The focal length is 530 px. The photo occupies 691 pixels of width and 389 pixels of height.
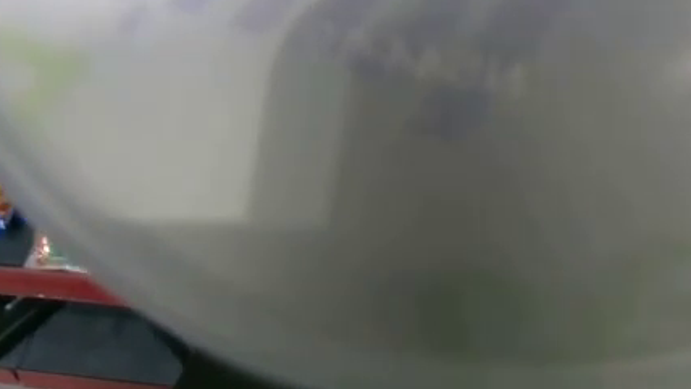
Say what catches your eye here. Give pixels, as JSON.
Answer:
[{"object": "clear-lidded can", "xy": [396, 150]}]

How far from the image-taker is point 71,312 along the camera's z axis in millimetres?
1096

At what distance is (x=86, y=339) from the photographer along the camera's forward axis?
106.5 centimetres

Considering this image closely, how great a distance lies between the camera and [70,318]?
1090 millimetres

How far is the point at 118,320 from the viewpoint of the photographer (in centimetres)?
108.4

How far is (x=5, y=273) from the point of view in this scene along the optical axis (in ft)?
2.319

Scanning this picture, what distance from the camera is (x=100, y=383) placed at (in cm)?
102.9
